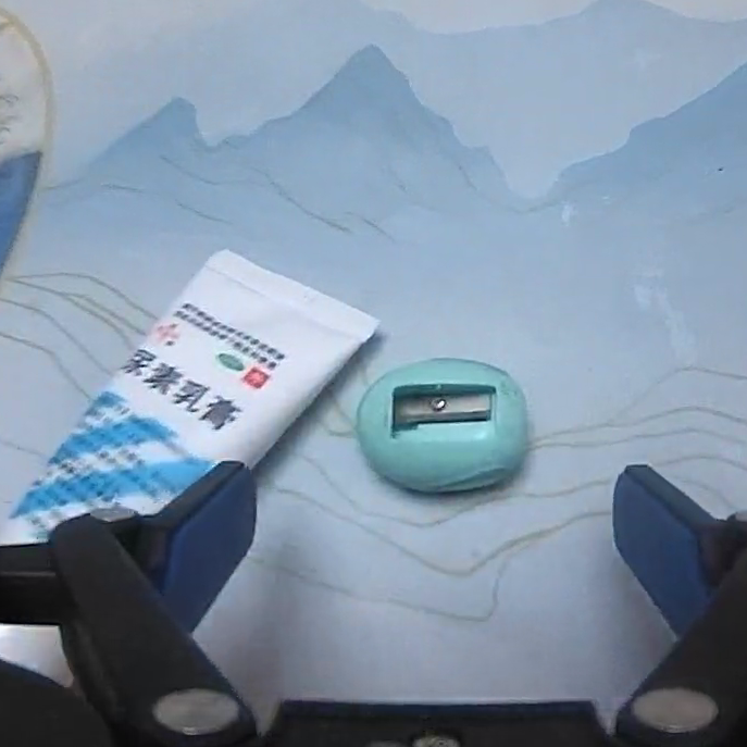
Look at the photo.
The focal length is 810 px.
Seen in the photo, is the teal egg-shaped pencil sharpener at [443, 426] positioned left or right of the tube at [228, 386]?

Right.

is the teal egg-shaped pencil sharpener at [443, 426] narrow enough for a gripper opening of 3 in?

Yes.

